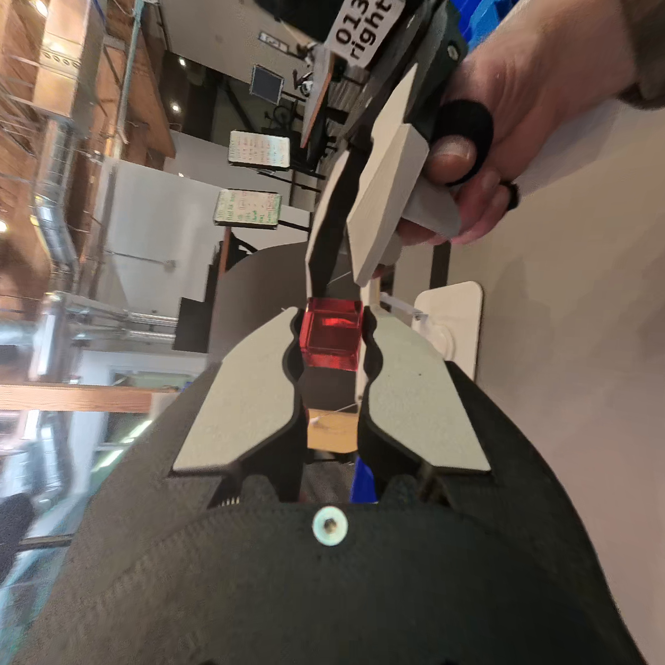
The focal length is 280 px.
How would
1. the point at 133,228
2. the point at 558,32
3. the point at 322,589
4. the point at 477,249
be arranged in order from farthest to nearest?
the point at 133,228 > the point at 477,249 > the point at 558,32 > the point at 322,589

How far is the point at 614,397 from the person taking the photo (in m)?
0.269

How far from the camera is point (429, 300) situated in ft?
1.769

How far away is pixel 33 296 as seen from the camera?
3.108 m

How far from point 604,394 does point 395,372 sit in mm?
317

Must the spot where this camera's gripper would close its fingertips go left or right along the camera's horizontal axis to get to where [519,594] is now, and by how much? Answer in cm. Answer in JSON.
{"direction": "right", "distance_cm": 2.7}

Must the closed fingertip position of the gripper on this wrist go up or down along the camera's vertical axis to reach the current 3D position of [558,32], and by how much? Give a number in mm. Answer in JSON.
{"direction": "up", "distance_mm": 153}

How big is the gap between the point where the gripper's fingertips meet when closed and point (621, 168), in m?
0.364

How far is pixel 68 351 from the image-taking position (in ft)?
8.389

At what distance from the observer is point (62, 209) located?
253.8 cm

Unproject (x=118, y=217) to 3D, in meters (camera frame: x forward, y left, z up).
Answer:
(3.920, 3.005, 1.618)

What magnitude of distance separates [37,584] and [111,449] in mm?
1429

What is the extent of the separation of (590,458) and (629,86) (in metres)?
0.308

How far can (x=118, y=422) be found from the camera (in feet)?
11.990

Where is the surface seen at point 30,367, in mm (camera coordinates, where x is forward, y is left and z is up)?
(2268, 2451, -283)

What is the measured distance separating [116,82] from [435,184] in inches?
233.42

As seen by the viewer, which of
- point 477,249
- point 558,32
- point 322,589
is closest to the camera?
point 322,589

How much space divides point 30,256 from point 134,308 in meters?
1.141

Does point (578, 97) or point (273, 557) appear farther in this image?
point (578, 97)

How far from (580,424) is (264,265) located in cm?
51.2

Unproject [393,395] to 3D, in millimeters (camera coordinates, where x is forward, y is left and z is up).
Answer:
(80, -18, -18)

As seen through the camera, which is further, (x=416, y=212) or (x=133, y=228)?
(x=133, y=228)

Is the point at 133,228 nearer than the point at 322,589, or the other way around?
the point at 322,589

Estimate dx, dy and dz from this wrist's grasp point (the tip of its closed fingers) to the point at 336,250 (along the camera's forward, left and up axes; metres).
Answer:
(0.015, -0.002, 0.036)

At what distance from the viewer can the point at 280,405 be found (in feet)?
0.251

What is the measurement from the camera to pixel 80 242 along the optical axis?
3.269 m

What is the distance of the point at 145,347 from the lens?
3955mm
